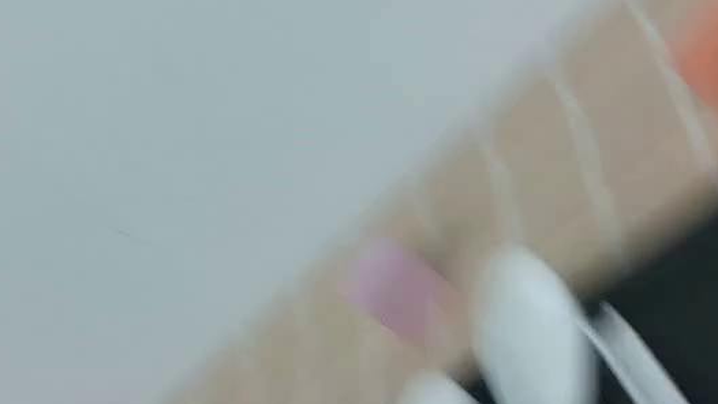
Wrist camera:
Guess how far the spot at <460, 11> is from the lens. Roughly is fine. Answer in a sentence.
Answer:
The photo places the spot at <460, 11> at a depth of 61 centimetres.
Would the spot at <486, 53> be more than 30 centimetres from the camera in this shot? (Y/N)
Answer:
Y
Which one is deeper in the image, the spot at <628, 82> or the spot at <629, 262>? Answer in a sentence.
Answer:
Of the spot at <629, 262> and the spot at <628, 82>, the camera is farther from the spot at <628, 82>.
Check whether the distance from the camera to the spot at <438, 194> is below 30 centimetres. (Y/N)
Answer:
N
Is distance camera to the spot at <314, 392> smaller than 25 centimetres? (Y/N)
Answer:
N
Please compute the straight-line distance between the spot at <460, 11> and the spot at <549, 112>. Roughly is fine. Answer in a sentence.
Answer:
Measured point to point, the spot at <460, 11> and the spot at <549, 112> are 7 centimetres apart.
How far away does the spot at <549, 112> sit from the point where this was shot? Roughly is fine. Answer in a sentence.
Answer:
The spot at <549, 112> has a depth from the camera of 59 centimetres.
